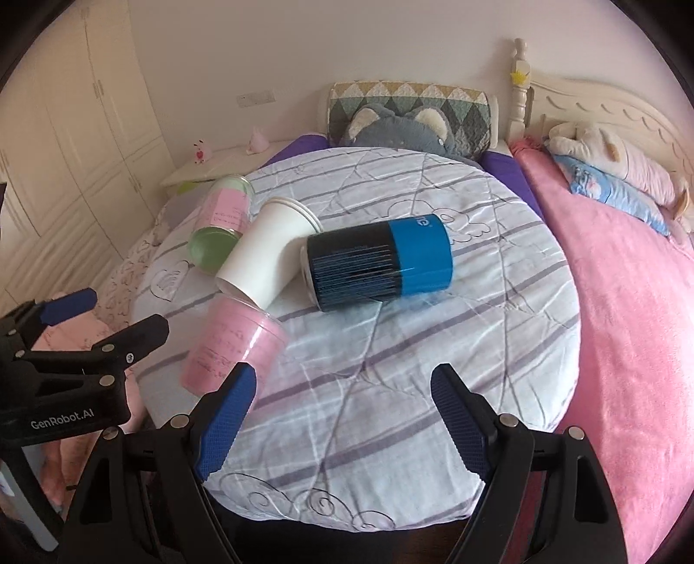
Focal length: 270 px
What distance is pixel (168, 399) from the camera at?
about 7.3 in

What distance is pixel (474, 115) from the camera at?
about 29.7 in

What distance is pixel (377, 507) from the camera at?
about 5.0 in

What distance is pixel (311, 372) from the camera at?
about 7.6 in

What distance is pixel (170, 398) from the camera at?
about 7.3 in

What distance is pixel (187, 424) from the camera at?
about 2.7 in

